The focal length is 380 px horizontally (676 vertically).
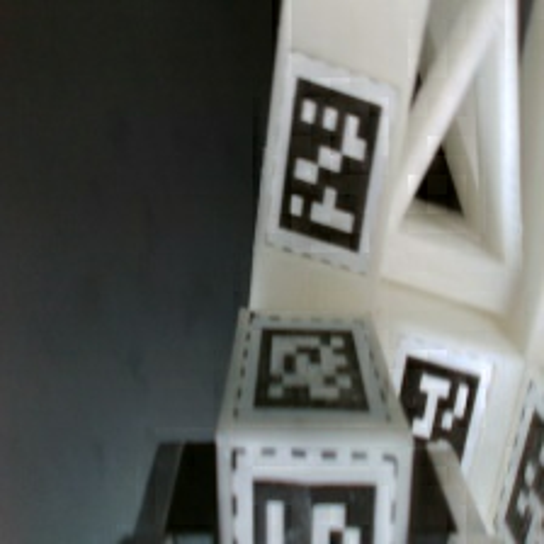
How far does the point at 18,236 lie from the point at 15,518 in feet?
0.331

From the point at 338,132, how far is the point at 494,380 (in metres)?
0.054

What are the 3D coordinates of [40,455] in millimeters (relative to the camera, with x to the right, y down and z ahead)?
(-134, 60, 219)

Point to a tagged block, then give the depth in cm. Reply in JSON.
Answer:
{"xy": [312, 389], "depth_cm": 6.9}

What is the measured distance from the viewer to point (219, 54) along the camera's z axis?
0.587 feet

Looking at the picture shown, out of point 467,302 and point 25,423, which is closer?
point 467,302

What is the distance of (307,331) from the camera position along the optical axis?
86mm

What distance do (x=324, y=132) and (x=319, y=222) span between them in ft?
0.038

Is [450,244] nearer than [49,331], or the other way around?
[450,244]

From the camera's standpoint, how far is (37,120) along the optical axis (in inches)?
7.24

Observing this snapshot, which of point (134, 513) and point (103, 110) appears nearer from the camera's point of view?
point (103, 110)

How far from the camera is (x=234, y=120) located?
18.5 centimetres

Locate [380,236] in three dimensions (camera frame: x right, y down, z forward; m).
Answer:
(0.024, -0.004, 0.090)

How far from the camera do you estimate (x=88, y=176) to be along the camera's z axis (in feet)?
0.620

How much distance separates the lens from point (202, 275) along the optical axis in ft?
0.654

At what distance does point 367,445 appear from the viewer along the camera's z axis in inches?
2.42

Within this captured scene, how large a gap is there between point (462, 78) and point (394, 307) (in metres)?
0.035

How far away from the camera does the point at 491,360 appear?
0.316ft
